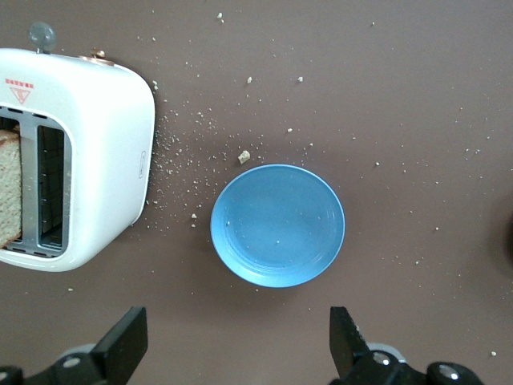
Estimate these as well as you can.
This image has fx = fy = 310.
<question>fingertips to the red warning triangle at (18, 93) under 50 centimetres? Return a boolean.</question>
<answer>true</answer>
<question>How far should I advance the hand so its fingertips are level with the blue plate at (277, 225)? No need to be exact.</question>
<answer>31 centimetres</answer>
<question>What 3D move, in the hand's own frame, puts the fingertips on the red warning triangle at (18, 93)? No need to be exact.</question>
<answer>left 20 centimetres, up 14 centimetres, forward 12 centimetres</answer>
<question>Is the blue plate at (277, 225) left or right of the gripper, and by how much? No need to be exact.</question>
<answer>right 4 centimetres</answer>
